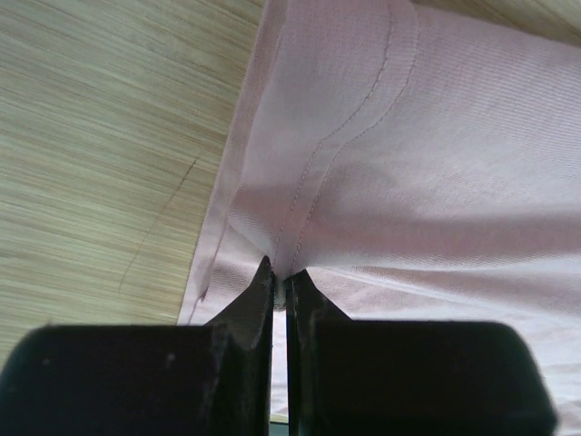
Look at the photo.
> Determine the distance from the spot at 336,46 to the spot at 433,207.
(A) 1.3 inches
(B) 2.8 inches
(B)
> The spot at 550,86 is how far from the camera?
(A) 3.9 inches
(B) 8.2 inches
(A)
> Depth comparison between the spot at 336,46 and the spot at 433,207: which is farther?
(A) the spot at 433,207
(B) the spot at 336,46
(A)
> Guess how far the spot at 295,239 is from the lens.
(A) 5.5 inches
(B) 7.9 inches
(A)
